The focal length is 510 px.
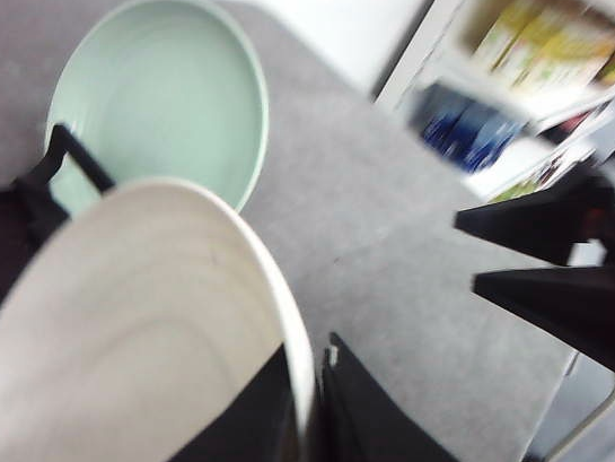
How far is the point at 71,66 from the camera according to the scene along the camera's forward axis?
40.7cm

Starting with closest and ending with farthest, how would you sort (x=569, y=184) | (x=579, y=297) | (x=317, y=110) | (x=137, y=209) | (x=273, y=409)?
1. (x=273, y=409)
2. (x=137, y=209)
3. (x=579, y=297)
4. (x=569, y=184)
5. (x=317, y=110)

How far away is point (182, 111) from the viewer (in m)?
0.394

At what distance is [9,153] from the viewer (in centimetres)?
44.8

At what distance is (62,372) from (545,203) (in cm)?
25.3

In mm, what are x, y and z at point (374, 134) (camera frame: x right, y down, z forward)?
(105, -152, 809)

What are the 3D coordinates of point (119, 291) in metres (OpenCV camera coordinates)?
(-0.066, 0.021, 0.181)

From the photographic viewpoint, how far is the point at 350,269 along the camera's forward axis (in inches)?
21.35

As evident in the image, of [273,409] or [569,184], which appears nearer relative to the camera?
[273,409]

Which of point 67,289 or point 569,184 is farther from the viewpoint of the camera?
point 569,184

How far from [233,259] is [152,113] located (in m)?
0.290

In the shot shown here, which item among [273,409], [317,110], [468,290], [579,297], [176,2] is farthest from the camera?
[317,110]

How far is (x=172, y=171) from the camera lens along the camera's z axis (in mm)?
396

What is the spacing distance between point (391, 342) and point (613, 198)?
260 millimetres

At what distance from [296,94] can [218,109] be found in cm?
42.9

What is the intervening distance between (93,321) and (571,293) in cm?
20.0

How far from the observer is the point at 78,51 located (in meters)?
0.403

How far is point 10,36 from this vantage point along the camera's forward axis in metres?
0.565

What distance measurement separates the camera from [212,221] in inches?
5.98

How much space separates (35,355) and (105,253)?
0.045 metres

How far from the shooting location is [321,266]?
0.525 meters

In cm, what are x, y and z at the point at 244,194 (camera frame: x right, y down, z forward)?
(-4.3, -2.5, 35.2)

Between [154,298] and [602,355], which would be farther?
[602,355]
